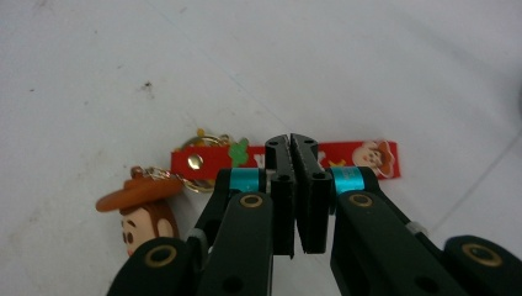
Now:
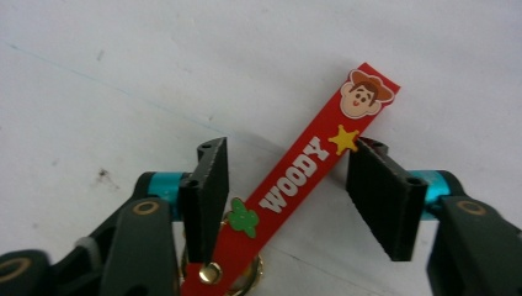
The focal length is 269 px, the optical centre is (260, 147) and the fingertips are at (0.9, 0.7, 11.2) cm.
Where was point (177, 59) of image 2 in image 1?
[233, 29]
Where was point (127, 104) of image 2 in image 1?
[186, 46]
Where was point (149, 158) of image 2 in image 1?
[184, 85]
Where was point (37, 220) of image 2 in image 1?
[89, 99]
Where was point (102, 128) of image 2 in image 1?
[162, 55]
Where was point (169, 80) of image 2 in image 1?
[221, 40]
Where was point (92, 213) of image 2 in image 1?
[127, 108]
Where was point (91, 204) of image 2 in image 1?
[130, 102]
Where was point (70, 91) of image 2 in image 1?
[152, 25]
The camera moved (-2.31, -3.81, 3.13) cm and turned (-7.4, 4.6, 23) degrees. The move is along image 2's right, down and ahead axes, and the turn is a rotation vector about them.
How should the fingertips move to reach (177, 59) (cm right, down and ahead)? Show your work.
In image 1: (233, 29)
Lens distortion: small
With the camera's turn undone = (233, 29) rotated by (7.4, -4.6, -23) degrees = (154, 10)
Disparity in y = 10 - 59 = -49 px
Pixels from centre = 10 - 147 = -137 px
Depth = (focal length * move down - pixels from centre * move ahead) / disparity = (269 * (-3.81) - (-137) * 3.13) / (-49) = (-1024.89 - (-428.81)) / (-49) = -596.08 / (-49) = 12.2 cm
Right of the camera = (x - centre x) * depth / focal length = (177 - 260) * 12.2 / 269 = -3.8 cm
Down from the camera = (y - centre y) * depth / focal length = (59 - 147) * 12.2 / 269 = -4.0 cm
From the fingertips = (right, down, depth) - fingertips = (-3.8, -4.0, 12.2) - (0.9, 0.7, 11.2) = (-4.7, -4.7, 1.0) cm
Between the fingers? no
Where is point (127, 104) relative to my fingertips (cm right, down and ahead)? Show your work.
In image 1: (186, 46)
Lens distortion: small
With the camera's turn undone = (186, 46) rotated by (7.4, -4.6, -23) degrees = (114, 47)
Disparity in y = 47 - 104 = -57 px
Pixels from centre = 47 - 147 = -100 px
Depth = (focal length * move down - pixels from centre * move ahead) / disparity = (269 * (-3.81) - (-100) * 3.13) / (-57) = (-1024.89 - (-313)) / (-57) = -711.89 / (-57) = 12.5 cm
Right of the camera = (x - centre x) * depth / focal length = (127 - 260) * 12.5 / 269 = -6.2 cm
Down from the camera = (y - centre y) * depth / focal length = (104 - 147) * 12.5 / 269 = -2.0 cm
From the fingertips = (right, down, depth) - fingertips = (-6.2, -2.0, 12.5) - (0.9, 0.7, 11.2) = (-7.1, -2.7, 1.3) cm
Between the fingers? no
